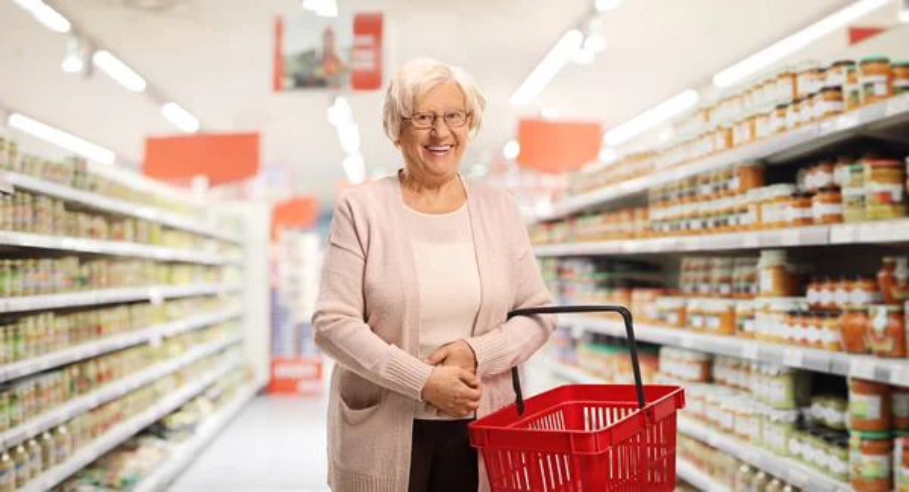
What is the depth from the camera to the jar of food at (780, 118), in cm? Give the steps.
Opposite edges: (779, 105), (779, 132)
Real size parallel to the image plane ~ 10.7 cm
Apparent size = 132 - 105 = 27 px
Focal length ~ 820 px
Depth = focal length * real size / apparent size = 820 * 10.7 / 27 = 325.0 cm
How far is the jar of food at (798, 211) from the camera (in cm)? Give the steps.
Opposite edges: (798, 193), (798, 226)
Real size parallel to the image plane ~ 12.1 cm
Apparent size = 226 - 193 = 33 px
Depth = focal length * real size / apparent size = 820 * 12.1 / 33 = 300.7 cm
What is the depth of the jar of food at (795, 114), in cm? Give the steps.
Opposite edges: (794, 100), (793, 128)
Real size parallel to the image plane ~ 10.5 cm
Apparent size = sqrt((794 - 793)**2 + (128 - 100)**2) = 28 px
Depth = focal length * real size / apparent size = 820 * 10.5 / 28 = 307.5 cm
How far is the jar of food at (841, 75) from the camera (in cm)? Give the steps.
Opposite edges: (826, 70), (854, 70)
Real size parallel to the image plane ~ 10.0 cm
Apparent size = 854 - 826 = 28 px
Depth = focal length * real size / apparent size = 820 * 10.0 / 28 = 292.9 cm
